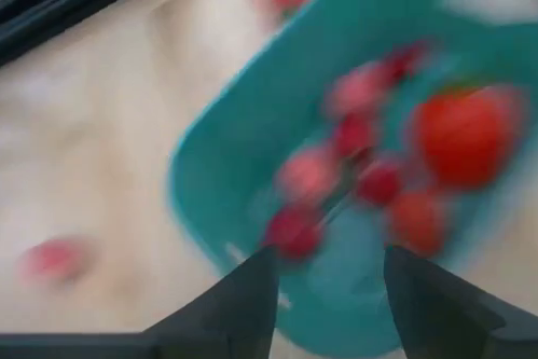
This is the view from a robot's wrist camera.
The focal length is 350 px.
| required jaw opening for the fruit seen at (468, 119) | 0.041 meters |
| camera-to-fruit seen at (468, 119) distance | 0.140 meters |
